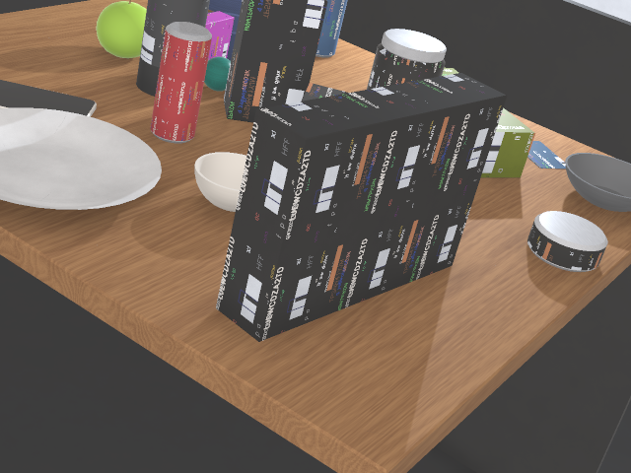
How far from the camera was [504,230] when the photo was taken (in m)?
1.228

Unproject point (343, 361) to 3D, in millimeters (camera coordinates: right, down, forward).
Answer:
(25, 110, 925)

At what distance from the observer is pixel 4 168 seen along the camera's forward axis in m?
1.089

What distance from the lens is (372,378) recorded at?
911 millimetres

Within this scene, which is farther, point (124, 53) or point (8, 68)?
point (124, 53)

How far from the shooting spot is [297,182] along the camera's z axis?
84.8cm

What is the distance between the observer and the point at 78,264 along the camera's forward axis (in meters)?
0.968

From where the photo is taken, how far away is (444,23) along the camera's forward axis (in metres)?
1.796

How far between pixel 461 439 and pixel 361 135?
1268mm

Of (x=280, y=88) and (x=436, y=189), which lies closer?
(x=436, y=189)

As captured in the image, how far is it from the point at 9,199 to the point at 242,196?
0.254 m

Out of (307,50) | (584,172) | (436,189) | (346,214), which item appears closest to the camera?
(346,214)

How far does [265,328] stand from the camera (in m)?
0.919

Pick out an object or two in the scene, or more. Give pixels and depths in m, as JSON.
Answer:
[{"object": "card", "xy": [544, 157], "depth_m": 1.458}, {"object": "ball", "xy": [217, 73], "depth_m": 1.381}]

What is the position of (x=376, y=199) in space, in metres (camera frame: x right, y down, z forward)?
(0.055, -0.033, 0.947)

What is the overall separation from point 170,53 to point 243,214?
0.359 meters

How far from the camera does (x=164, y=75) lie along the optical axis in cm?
120.3

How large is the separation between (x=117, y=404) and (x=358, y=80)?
812 mm
